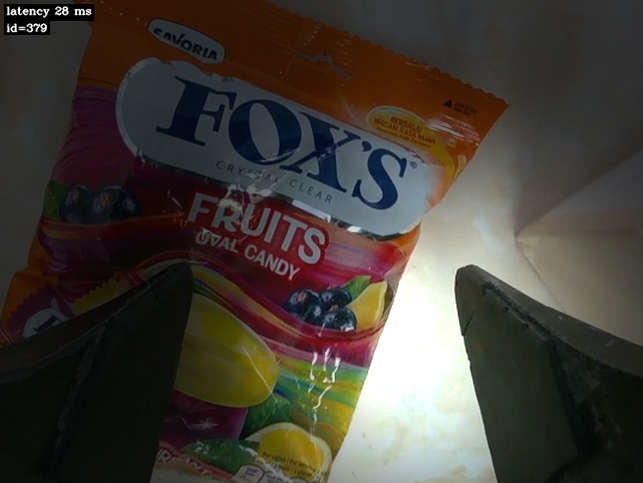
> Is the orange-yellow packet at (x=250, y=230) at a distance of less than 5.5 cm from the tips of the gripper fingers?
Yes.
